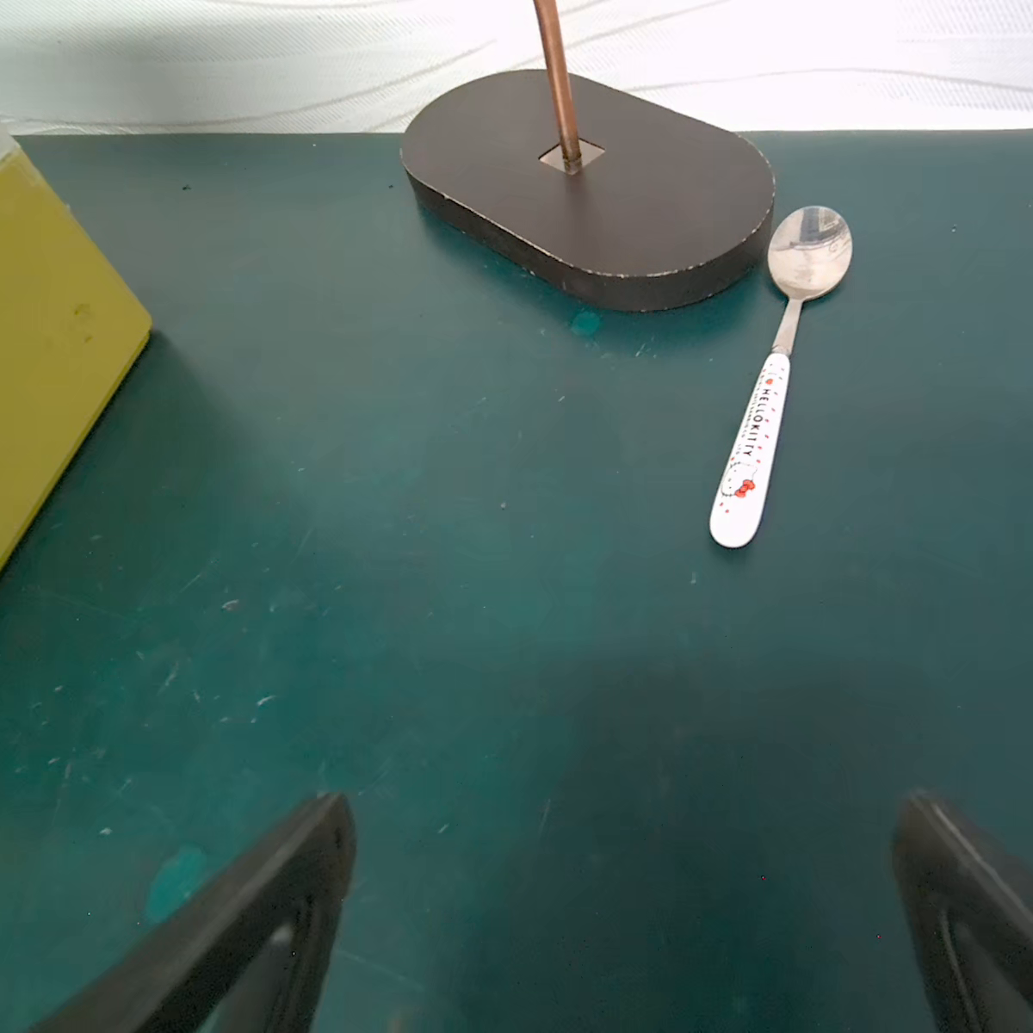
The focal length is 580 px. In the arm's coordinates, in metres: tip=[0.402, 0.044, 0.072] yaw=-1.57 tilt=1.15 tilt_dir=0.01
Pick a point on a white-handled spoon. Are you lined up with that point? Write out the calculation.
White-handled spoon: pixel (759, 428)
Spot straight below the gripper: (628, 897)
Error right in the image ≈ 0.051 m
Error up in the image ≈ 0.137 m
Image right, in the arm's axes = (cos(yaw), sin(yaw)) = (cos(-1.57), sin(-1.57)) = (0.001, -1.000)
Image up, in the arm's axes = (-sin(yaw), cos(yaw)) = (1.000, 0.001)
Move = error right × image right + error up × image up = 0.051 × (0.001, -1.000) + 0.137 × (1.000, 0.001) = (0.137, -0.051) m
Goal = tip + move = (0.402, 0.044) + (0.137, -0.051) = (0.539, -0.007) m
Length of the move = √(0.137² + (-0.051)²) = 0.146 m
Lined up (within 0.02 m)? 0.146 ≥ 0.02, so no
